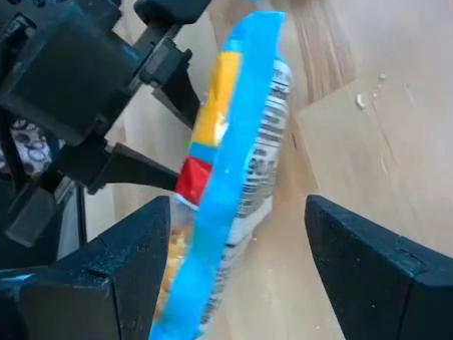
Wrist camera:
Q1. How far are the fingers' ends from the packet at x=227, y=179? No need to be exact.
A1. Approximately 2 cm.

